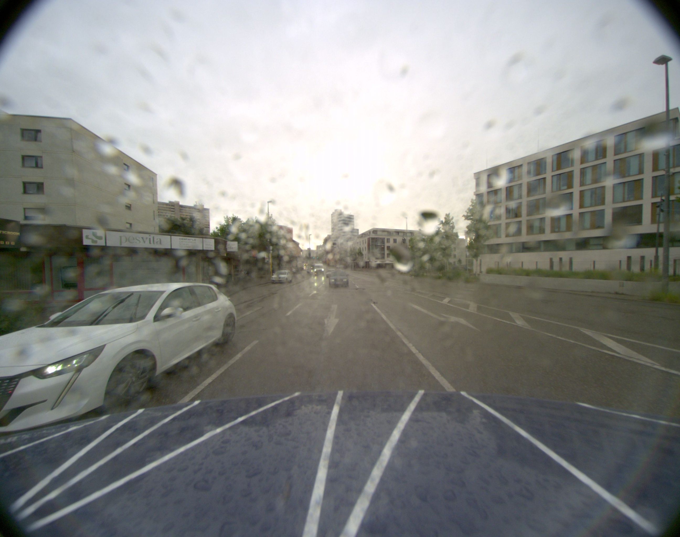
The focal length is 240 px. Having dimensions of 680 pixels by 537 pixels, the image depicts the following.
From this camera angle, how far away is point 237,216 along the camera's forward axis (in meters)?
41.0

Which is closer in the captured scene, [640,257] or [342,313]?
[342,313]

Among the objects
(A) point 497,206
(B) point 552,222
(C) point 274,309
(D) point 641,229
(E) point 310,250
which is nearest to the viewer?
(C) point 274,309

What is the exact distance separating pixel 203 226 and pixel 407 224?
204 feet

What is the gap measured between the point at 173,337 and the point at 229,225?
41.0m

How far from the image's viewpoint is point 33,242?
1150 centimetres

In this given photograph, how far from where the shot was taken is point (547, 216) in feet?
128

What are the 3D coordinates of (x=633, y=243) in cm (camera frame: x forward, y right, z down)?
(3245, 3968, -374)

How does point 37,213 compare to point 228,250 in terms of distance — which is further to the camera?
point 37,213

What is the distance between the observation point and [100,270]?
13733 millimetres

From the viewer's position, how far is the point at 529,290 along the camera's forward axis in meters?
15.1

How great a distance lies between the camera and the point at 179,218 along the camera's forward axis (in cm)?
5698

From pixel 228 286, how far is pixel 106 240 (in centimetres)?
939

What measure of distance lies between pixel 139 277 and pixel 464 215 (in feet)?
82.9

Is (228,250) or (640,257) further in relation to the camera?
(640,257)

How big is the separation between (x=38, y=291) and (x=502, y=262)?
56.4 m

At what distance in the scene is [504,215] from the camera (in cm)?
4421

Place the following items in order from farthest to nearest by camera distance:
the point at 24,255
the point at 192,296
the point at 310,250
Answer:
the point at 310,250
the point at 24,255
the point at 192,296

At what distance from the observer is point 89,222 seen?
1066 inches

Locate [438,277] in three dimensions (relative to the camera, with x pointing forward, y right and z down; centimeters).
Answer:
(2772, 1129, 78)

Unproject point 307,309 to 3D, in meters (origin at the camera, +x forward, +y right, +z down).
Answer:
(10.37, -1.45, 1.65)

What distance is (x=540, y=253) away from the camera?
39976 millimetres

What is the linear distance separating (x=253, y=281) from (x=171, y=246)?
44.1ft
